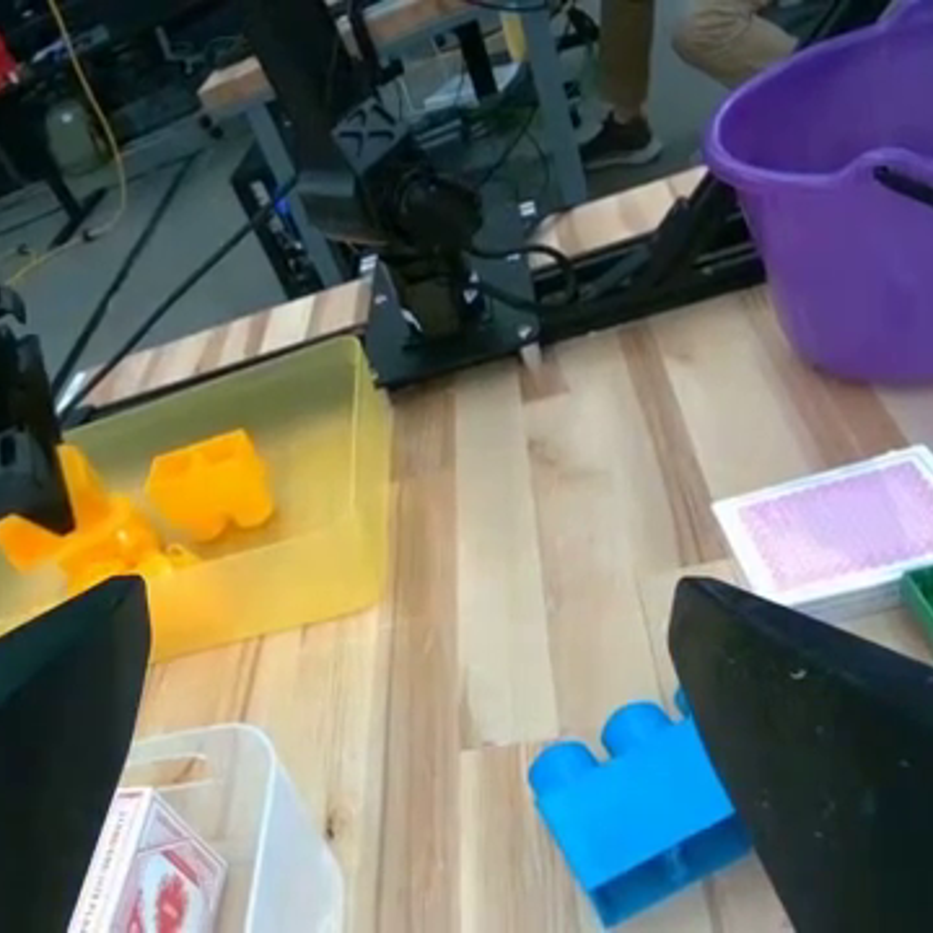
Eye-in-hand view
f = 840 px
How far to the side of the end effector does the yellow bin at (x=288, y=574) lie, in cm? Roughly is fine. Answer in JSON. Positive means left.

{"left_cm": 4}

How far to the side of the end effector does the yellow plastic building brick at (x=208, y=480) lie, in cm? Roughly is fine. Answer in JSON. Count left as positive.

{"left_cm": 9}

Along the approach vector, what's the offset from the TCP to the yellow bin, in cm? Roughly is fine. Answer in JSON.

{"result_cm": 29}

